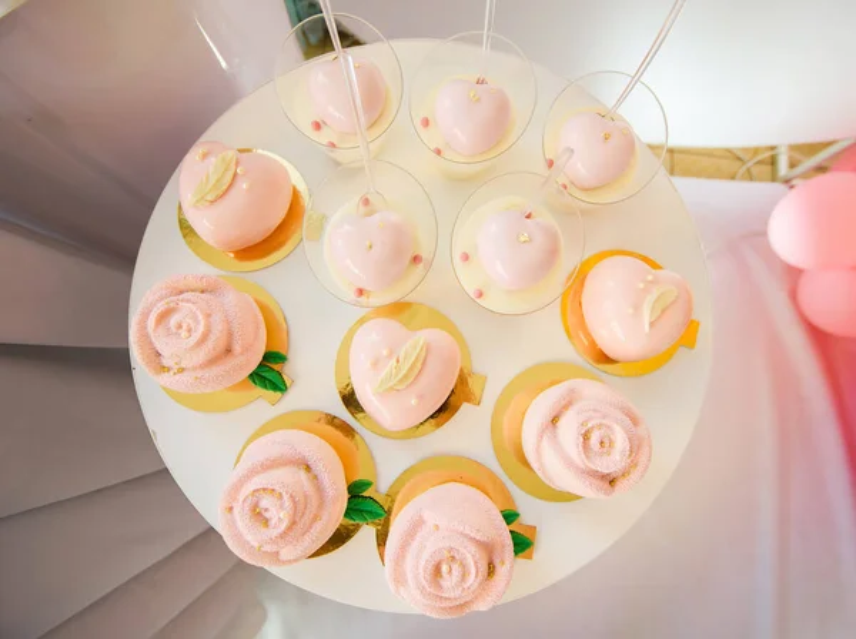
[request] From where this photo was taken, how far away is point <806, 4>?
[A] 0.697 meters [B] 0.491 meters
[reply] B
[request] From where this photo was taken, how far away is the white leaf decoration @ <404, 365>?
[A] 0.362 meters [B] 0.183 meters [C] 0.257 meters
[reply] A
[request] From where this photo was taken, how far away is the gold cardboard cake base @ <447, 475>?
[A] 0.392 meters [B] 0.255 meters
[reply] A
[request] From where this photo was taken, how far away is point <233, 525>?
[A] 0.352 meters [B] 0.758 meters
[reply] A
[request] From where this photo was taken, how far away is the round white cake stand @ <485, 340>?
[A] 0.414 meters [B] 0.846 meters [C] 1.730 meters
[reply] A
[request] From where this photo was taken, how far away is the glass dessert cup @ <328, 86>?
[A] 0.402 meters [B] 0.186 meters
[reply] A
